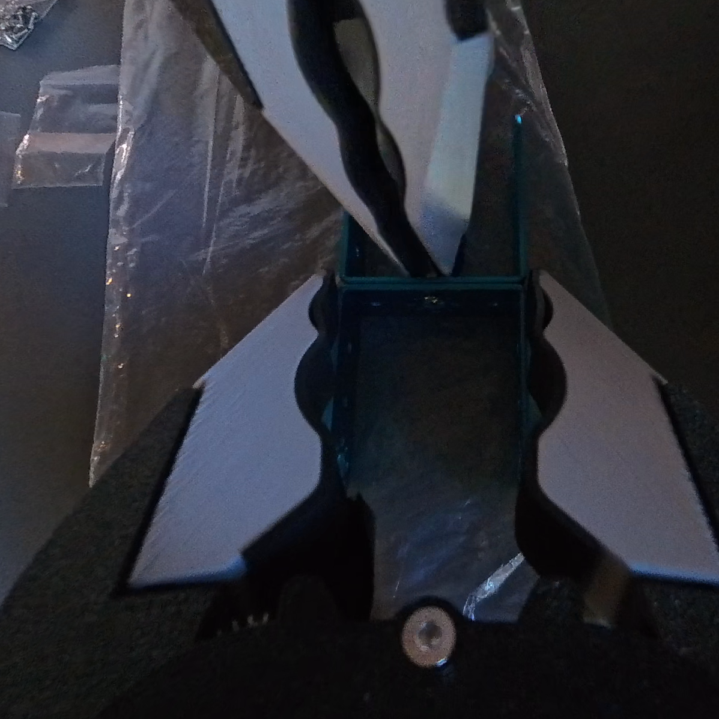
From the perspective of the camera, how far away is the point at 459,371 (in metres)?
0.157

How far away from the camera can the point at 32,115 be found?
22.5 centimetres

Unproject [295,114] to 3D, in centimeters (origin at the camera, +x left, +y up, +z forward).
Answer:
(1.5, 6.5, 12.5)

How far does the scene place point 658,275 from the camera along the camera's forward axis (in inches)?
5.79

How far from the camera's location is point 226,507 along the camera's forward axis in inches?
2.95

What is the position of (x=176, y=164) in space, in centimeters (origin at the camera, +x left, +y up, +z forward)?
(7.0, 8.0, 20.3)

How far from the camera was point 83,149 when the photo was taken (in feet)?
0.704

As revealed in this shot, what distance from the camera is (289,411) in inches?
3.52

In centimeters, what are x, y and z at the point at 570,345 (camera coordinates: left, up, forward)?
(-4.6, 0.4, 9.6)

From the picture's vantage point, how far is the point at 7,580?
17.8 centimetres

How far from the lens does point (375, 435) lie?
159 millimetres

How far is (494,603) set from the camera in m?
0.140
